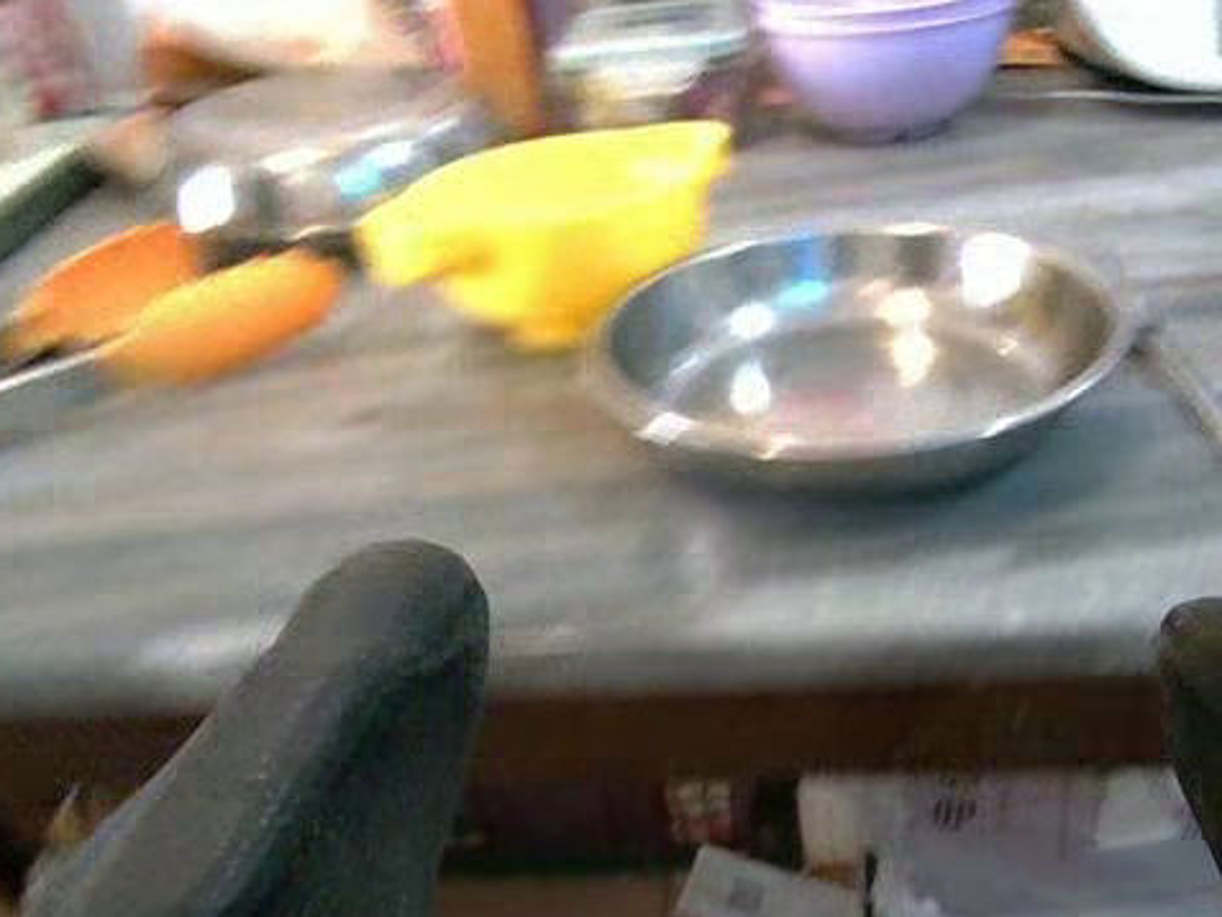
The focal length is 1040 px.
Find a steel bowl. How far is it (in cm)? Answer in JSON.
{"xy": [890, 359], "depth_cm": 34.8}
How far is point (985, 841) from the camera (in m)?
0.747
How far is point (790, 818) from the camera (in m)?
1.001
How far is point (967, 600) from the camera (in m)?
0.259
